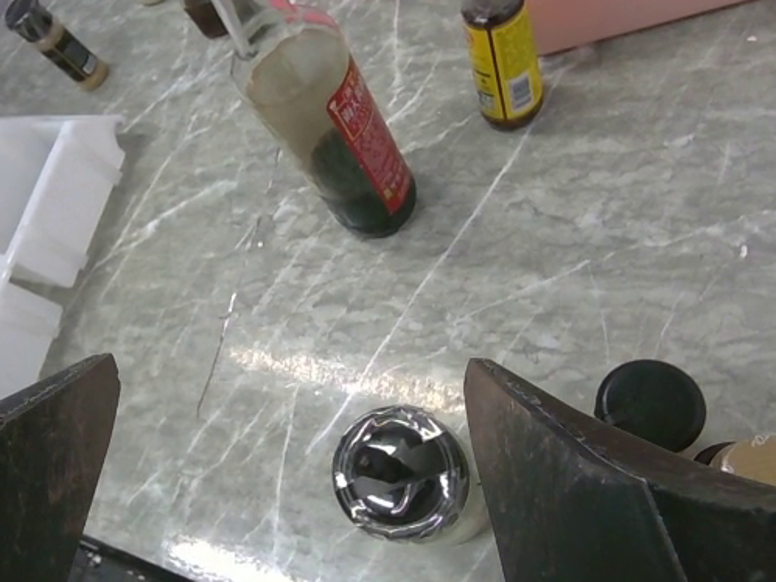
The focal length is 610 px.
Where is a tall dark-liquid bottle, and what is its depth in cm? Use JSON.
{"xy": [294, 72], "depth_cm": 31.0}
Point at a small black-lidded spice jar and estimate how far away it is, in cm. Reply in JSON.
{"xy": [25, 14], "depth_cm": 58.3}
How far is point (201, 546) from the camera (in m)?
0.430
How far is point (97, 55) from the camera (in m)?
0.689
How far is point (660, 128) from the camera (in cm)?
40.1
